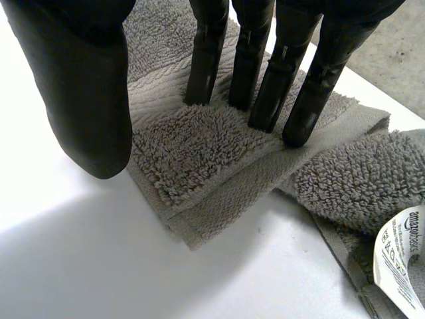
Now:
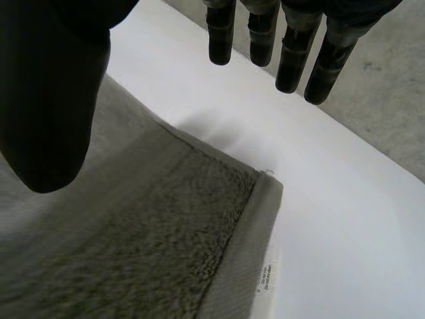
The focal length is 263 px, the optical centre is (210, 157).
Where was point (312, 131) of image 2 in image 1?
out of view
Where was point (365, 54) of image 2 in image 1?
out of view
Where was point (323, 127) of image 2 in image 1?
out of view
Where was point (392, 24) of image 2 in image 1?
out of view
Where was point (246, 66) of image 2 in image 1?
[381, 94]
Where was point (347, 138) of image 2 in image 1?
out of view
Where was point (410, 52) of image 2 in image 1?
out of view
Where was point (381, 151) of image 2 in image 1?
out of view
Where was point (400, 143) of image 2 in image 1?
out of view
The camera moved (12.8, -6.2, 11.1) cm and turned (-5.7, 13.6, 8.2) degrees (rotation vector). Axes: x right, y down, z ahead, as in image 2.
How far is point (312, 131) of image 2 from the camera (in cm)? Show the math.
In image 1: out of view, so can't triangulate
Estimated depth ≈ 41.0 cm
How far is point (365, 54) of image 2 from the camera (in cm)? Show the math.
In image 1: out of view, so can't triangulate
Estimated depth ≈ 43.9 cm
